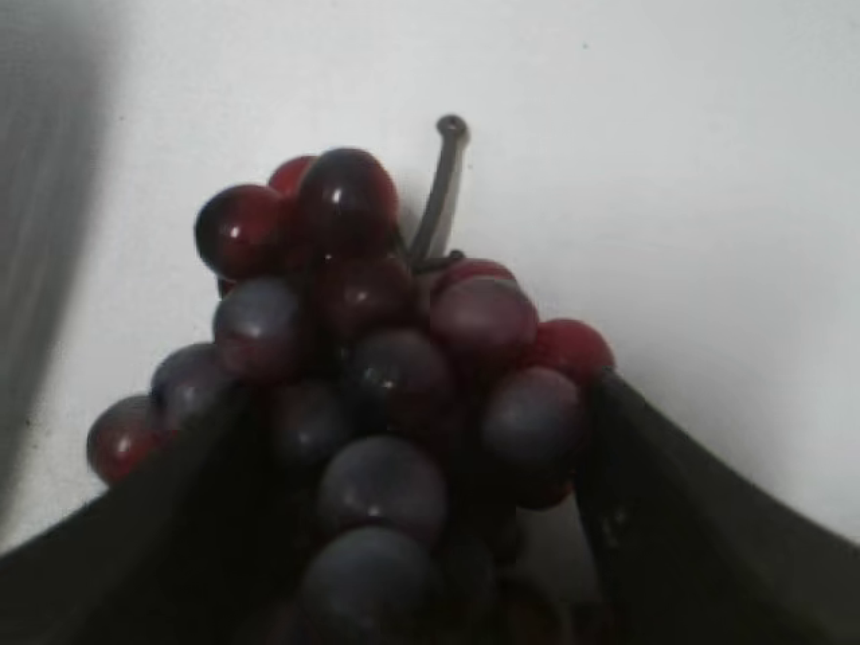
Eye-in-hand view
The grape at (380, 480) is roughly 0.013 metres across.
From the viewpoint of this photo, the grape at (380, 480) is 0.095 metres away.
